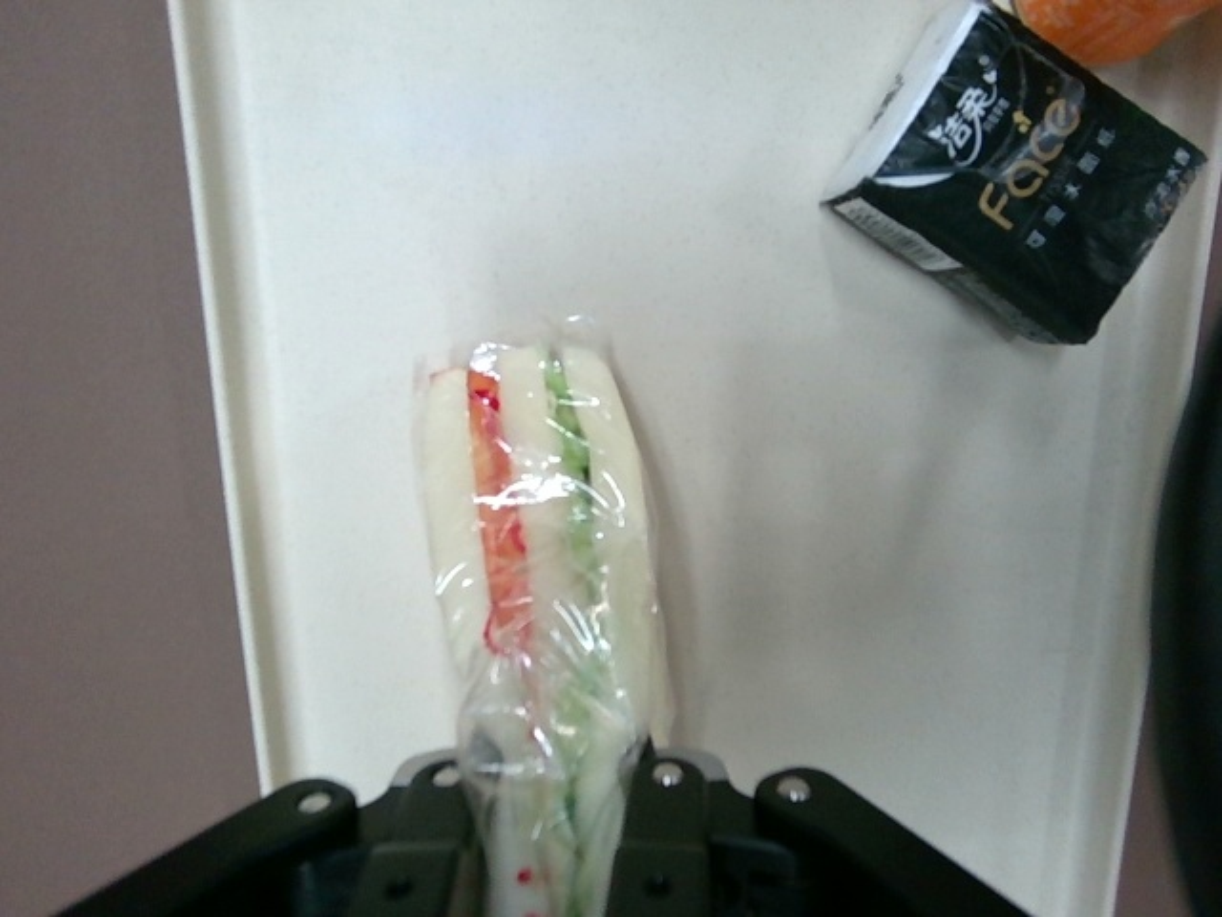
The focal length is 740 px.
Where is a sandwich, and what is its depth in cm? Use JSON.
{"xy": [543, 554], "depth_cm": 14.6}
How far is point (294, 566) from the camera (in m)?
0.21
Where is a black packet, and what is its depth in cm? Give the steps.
Location: (1012, 165)
Edges: (888, 92), (1143, 261)
Apparent size = √((1143 - 888)² + (261 - 92)²) = 306 px
Actual size ≈ 7.3 cm
Distance from the camera = focal length · actual size / apparent size = 740 · 7.3 / 306 = 17.7 cm
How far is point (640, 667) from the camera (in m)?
0.14
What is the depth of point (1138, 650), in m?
0.23
